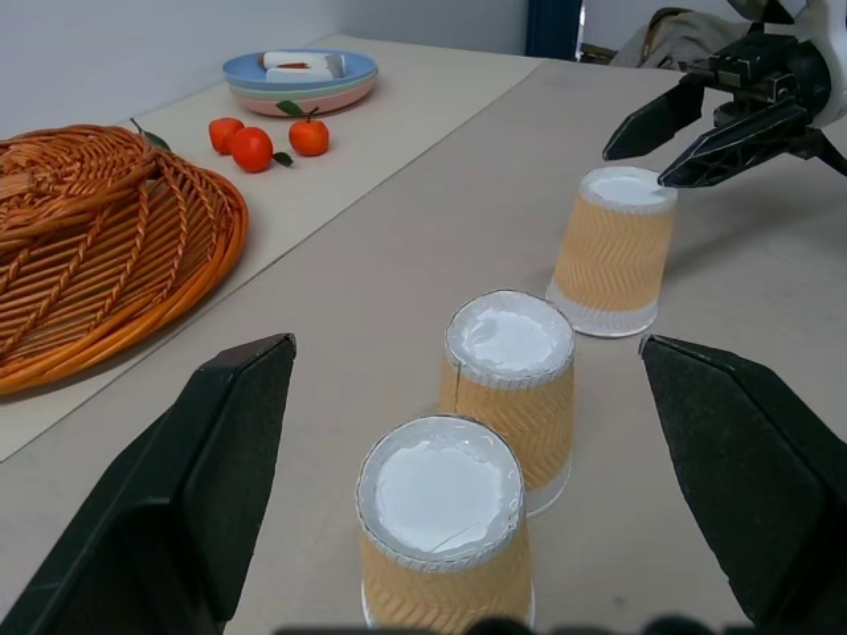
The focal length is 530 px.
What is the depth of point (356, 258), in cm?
39.2
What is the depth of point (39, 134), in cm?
40.7
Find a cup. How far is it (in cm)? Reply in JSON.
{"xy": [610, 267], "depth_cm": 29.3}
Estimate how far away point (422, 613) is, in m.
0.159
